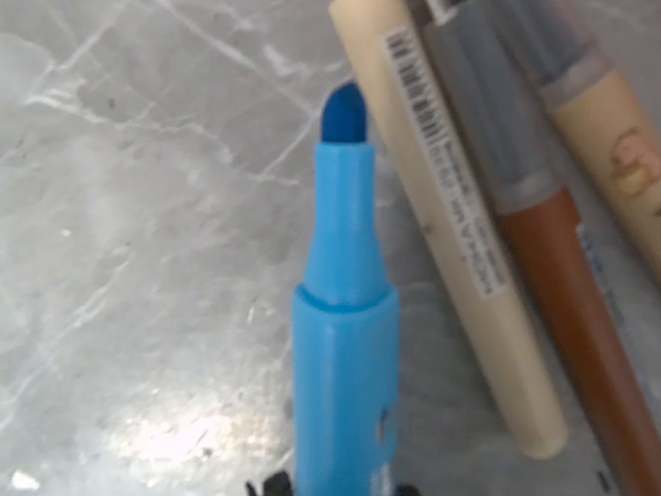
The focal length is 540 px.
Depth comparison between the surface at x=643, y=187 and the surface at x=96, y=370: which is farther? the surface at x=96, y=370
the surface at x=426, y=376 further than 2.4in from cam yes
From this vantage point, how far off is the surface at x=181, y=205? 4.1in
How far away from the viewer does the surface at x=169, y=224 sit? 4.1in
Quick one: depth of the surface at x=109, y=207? 4.1in
